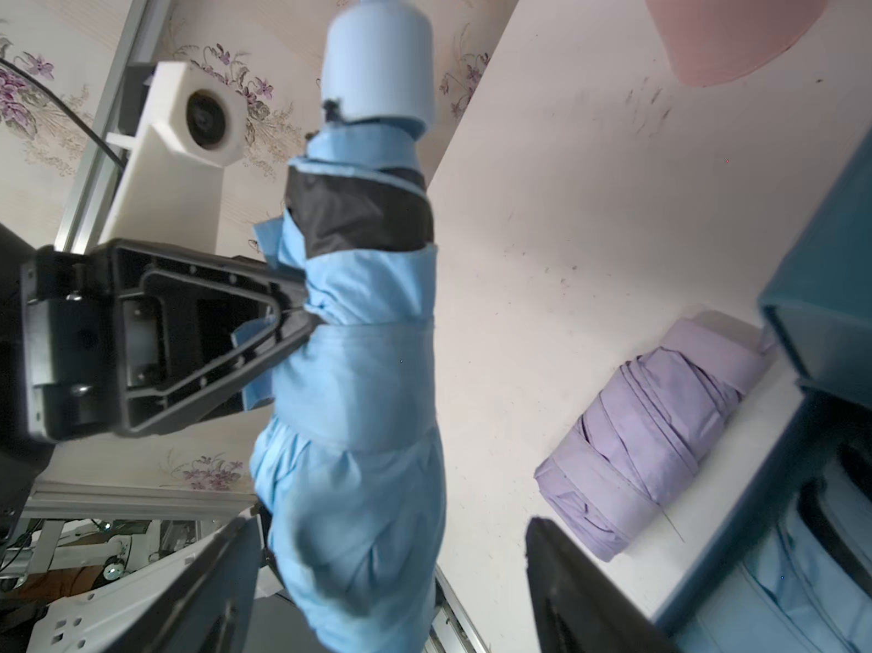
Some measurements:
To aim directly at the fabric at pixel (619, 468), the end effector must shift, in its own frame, down.
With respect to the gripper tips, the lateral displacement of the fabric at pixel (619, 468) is 15.4cm to the right.
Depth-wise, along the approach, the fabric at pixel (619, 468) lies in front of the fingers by 11.7cm.
